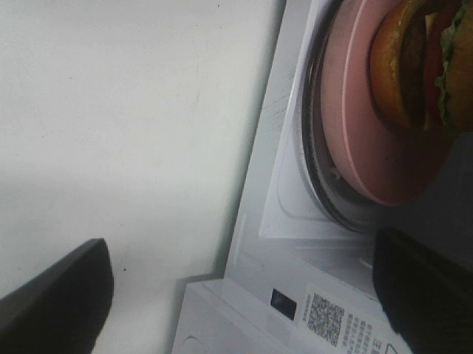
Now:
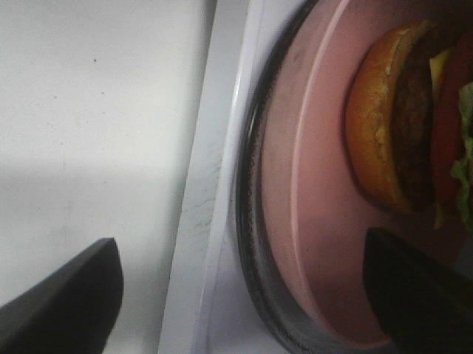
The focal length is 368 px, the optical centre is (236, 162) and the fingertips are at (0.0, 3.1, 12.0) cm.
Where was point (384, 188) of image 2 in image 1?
[393, 101]
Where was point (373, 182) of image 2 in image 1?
[386, 97]
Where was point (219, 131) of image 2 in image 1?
[294, 54]
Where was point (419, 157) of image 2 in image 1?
[416, 77]
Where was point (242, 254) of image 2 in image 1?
[303, 135]
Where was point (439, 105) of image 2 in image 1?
[429, 43]
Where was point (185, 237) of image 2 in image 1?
[266, 123]
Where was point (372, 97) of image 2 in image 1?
[388, 39]
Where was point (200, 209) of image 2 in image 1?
[278, 103]
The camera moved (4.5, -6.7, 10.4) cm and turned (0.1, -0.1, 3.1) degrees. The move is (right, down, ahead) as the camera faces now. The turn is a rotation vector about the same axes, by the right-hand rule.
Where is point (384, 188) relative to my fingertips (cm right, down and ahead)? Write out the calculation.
Same point in image 1: (393, 101)
Lens distortion: small
Without the rotation = (393, 101) rotated by (-0.1, 0.1, -3.1) degrees = (390, 93)
Disparity in y = 93 - 188 = -95 px
Pixels from centre = 93 - 162 = -69 px
Depth = (focal length · move down - pixels from centre · move ahead) / disparity = (368 · (-6.7) - (-69) · 10.4) / (-95) = (-2465.6 - (-717.6)) / (-95) = -1748 / (-95) = 18.4 cm
Right of the camera = (x - centre x) · depth / focal length = (384 - 236) · 18.4 / 368 = 7.4 cm
Down from the camera = (y - centre y) · depth / focal length = (188 - 162) · 18.4 / 368 = 1.3 cm
From the fingertips = (right, down, depth) - fingertips = (7.4, 1.3, 18.4) - (0.0, 3.1, 12.0) = (7.4, -1.8, 6.4) cm
Would closing now pinch that exact spot? no
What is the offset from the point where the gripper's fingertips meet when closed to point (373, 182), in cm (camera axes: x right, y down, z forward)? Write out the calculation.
Same point in image 1: (386, 97)
Lens distortion: small
Without the rotation = (386, 97) rotated by (-0.1, 0.1, -3.1) degrees = (383, 90)
Disparity in y = 90 - 182 = -92 px
Pixels from centre = 90 - 162 = -72 px
Depth = (focal length · move down - pixels from centre · move ahead) / disparity = (368 · (-6.7) - (-72) · 10.4) / (-92) = (-2465.6 - (-748.8)) / (-92) = -1716.8 / (-92) = 18.7 cm
Right of the camera = (x - centre x) · depth / focal length = (373 - 236) · 18.7 / 368 = 7.0 cm
Down from the camera = (y - centre y) · depth / focal length = (182 - 162) · 18.7 / 368 = 1.0 cm
From the fingertips = (right, down, depth) - fingertips = (7.0, 1.0, 18.7) - (0.0, 3.1, 12.0) = (7.0, -2.1, 6.7) cm
Would closing now pinch that exact spot? no
